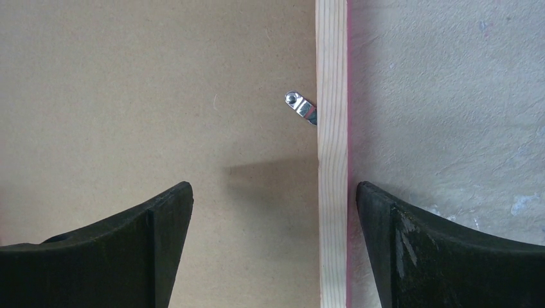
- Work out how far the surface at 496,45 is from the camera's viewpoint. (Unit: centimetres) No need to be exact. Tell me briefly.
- The camera is 12 cm from the surface at 496,45.
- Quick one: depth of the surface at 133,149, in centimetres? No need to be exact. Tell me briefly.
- 19 cm or so.
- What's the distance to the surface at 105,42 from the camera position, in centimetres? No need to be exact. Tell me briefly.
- It's 19 cm away.
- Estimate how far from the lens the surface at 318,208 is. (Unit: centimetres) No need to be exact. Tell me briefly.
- 16 cm.
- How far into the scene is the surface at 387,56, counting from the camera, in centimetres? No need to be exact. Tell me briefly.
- 14 cm or so.
